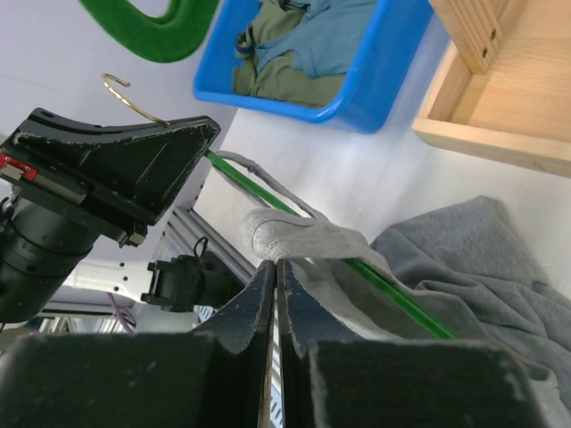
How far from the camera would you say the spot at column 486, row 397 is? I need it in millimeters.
It's 31 mm away.

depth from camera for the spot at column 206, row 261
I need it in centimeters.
About 69.1 cm from the camera.

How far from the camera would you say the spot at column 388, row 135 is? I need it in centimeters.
Its depth is about 48.0 cm.

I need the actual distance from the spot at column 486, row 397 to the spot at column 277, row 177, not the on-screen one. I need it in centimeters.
Estimated: 59.6 cm.

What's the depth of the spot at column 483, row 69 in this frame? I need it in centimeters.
39.6 cm, roughly.

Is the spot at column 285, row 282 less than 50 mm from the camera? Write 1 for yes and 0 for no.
0

